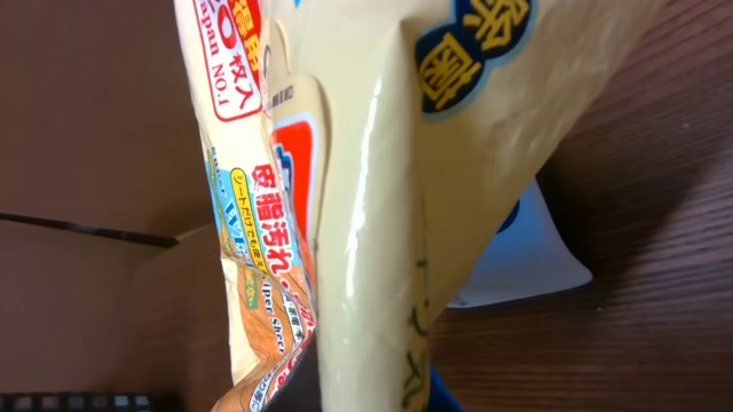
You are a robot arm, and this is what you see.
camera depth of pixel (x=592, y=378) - 18.4 cm
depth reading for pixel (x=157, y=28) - 23.7 cm
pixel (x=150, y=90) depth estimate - 29.1 cm
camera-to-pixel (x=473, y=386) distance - 22.6 cm
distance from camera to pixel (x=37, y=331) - 72.0 cm
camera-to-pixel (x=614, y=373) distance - 17.9 cm
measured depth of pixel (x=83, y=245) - 77.2 cm
